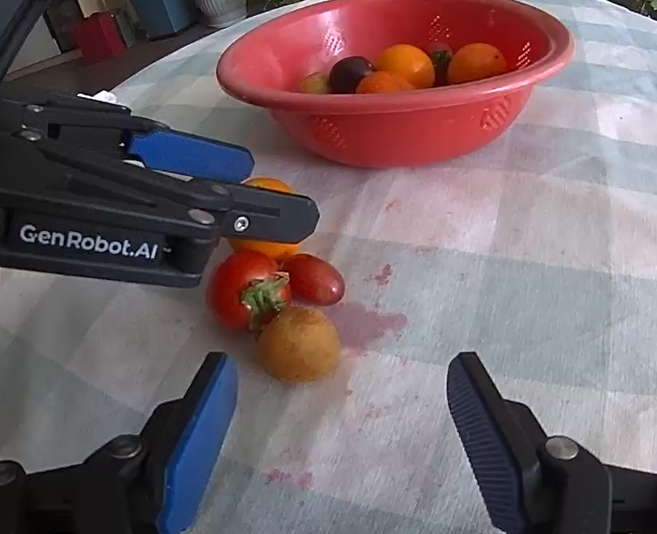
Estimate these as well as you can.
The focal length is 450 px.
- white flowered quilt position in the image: not visible
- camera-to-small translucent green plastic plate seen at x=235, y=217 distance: not visible
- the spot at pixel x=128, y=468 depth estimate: 2.8 in
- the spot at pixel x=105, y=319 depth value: 7.7 in
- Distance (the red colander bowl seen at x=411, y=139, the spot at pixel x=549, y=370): 4.4 in
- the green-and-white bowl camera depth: not in view
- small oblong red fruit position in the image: x=314, y=279
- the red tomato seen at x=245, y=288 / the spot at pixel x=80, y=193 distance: 2.8 in
